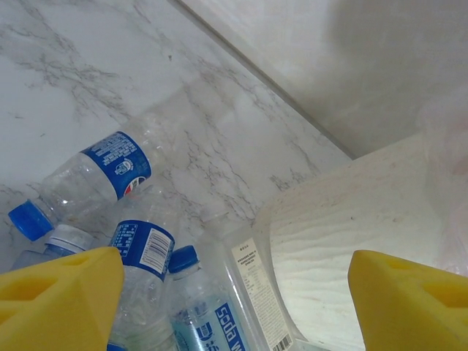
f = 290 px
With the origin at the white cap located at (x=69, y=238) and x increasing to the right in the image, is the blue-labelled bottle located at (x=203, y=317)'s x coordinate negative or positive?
positive
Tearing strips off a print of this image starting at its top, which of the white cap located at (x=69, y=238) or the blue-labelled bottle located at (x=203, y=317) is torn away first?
the white cap
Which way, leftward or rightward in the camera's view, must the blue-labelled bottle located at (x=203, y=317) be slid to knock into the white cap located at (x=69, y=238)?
leftward
